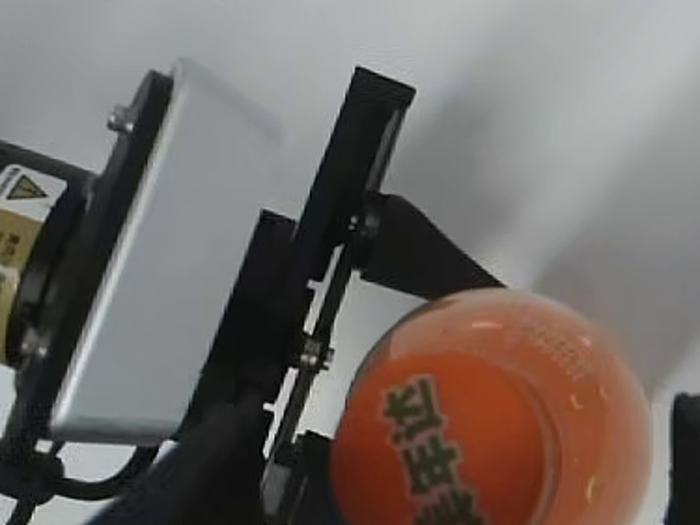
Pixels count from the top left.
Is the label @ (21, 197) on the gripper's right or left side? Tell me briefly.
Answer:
Left, I think.
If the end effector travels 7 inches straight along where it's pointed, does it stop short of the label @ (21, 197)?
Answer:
No
